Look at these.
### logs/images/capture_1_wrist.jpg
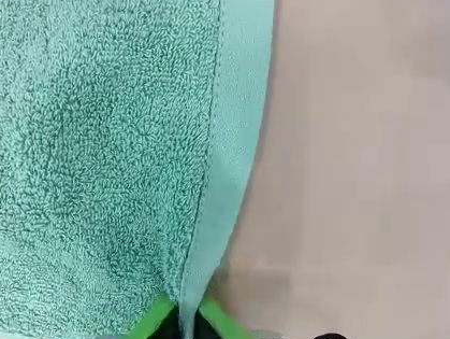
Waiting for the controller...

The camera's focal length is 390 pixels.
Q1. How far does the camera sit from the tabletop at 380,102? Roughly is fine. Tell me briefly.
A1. Maybe 0.13 metres.

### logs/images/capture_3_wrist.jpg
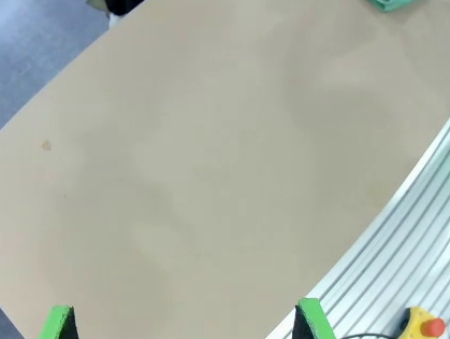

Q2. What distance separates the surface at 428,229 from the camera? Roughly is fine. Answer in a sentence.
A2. The surface at 428,229 sits about 0.76 metres away.

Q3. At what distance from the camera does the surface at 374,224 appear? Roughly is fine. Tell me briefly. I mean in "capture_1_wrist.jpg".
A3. About 0.14 metres.

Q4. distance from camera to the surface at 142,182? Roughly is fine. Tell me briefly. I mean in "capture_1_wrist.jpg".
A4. About 0.12 metres.

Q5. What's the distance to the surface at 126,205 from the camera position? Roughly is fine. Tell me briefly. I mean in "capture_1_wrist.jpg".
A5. Somewhere near 0.13 metres.

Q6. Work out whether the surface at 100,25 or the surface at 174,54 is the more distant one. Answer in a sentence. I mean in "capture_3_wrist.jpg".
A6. The farther one is the surface at 100,25.

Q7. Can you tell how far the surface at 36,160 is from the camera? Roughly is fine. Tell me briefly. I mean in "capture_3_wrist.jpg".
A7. Close to 0.64 metres.

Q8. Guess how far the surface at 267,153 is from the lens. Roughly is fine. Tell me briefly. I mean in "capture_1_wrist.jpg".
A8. Roughly 0.13 metres.

